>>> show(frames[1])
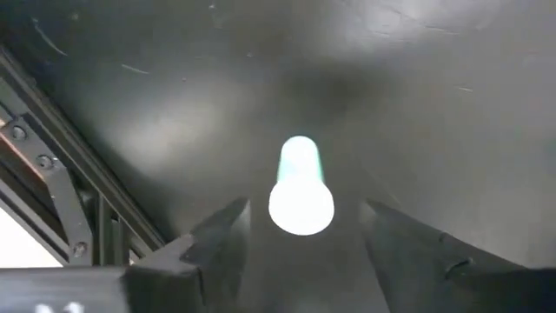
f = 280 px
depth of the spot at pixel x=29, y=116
15.8 cm.
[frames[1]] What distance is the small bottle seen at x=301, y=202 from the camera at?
11.7 cm.
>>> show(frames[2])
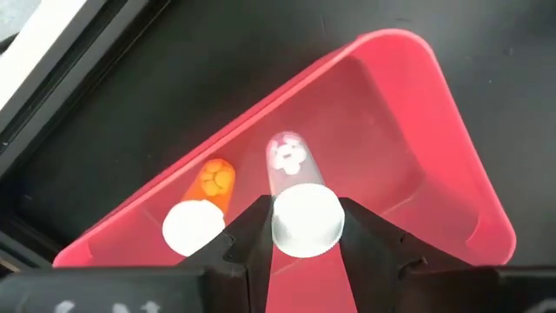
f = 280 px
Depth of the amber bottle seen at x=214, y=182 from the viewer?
16.6 cm.
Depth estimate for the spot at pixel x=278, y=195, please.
10.1 cm.
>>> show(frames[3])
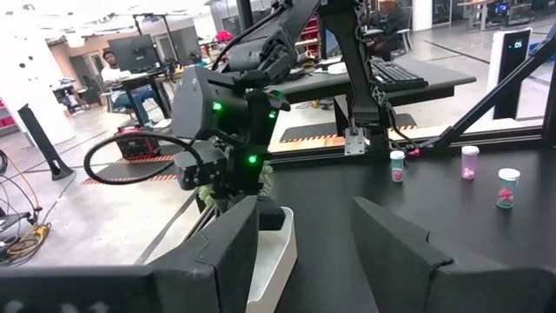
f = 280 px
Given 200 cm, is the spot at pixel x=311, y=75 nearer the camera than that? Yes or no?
Yes.
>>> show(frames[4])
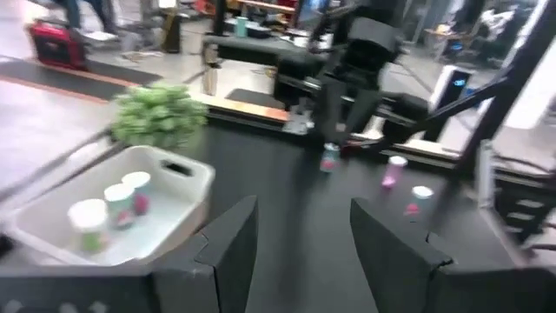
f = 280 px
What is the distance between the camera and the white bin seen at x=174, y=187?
43.8 cm.
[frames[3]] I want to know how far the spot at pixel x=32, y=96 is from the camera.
395.5 cm.
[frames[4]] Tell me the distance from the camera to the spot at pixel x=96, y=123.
216.8 cm.
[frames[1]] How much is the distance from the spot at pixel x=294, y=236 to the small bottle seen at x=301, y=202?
10.0 cm.
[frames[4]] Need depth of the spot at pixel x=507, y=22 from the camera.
417.0 cm.
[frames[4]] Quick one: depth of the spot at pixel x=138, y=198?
38.9 cm.
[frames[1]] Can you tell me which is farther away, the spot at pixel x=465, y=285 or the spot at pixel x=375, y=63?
The spot at pixel x=375, y=63.
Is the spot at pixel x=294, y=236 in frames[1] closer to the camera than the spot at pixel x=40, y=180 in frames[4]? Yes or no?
Yes.
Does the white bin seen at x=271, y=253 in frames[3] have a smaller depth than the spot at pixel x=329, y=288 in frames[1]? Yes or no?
No.
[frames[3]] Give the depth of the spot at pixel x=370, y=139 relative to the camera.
69.2 cm.
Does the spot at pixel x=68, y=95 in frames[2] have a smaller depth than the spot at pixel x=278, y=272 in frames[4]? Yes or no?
Yes.
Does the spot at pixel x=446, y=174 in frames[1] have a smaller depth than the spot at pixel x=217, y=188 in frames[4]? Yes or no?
Yes.
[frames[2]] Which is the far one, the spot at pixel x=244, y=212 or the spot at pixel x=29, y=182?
The spot at pixel x=29, y=182.
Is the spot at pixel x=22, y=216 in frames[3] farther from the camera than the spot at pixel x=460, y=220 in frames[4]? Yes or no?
Yes.
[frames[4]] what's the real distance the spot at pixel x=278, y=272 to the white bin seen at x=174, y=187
20.6 cm.
